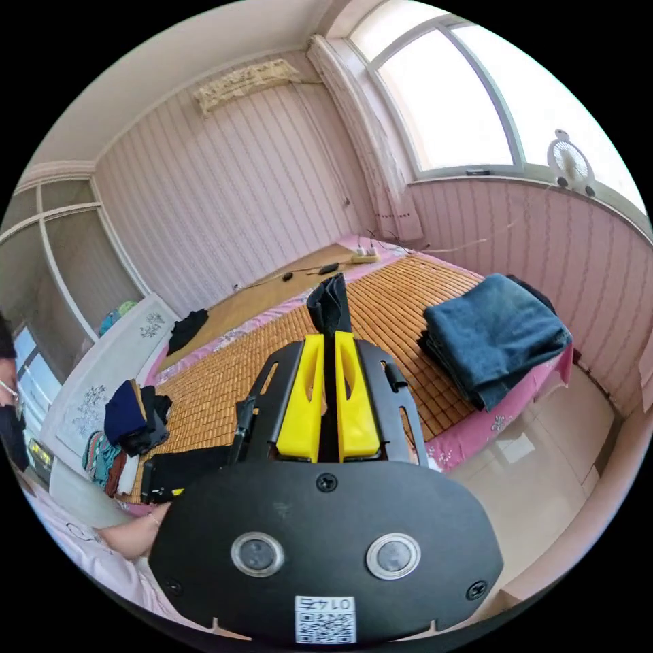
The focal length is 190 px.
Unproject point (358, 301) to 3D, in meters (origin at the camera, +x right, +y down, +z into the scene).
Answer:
(0.142, -0.144, 0.865)

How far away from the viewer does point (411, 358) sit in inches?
20.74

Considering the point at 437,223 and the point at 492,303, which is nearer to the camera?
the point at 492,303

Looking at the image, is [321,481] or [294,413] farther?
[294,413]

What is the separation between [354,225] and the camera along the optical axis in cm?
191.7

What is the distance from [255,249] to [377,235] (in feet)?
4.544

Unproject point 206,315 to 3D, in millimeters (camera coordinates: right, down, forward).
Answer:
(-1219, -177, 1692)

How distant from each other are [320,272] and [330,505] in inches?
53.29

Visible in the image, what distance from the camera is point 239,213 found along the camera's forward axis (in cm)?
154.6

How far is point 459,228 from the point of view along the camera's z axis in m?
1.159

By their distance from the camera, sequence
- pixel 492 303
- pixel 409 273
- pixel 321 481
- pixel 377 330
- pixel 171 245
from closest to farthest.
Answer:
pixel 321 481, pixel 492 303, pixel 377 330, pixel 409 273, pixel 171 245

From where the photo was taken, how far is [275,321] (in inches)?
40.43

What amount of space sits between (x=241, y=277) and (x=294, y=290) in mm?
997

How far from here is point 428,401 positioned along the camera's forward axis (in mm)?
410

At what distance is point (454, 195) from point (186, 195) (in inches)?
92.18

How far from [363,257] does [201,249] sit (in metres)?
1.641

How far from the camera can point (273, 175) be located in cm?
142.7

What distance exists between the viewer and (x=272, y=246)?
182.3 centimetres

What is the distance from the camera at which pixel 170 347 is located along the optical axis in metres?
1.382

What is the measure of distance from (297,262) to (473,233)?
157.0 cm

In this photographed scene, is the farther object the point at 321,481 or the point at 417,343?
the point at 417,343

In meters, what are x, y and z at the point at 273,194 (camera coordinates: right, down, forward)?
(-0.528, -1.344, 1.539)

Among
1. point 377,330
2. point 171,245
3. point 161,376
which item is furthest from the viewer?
point 171,245
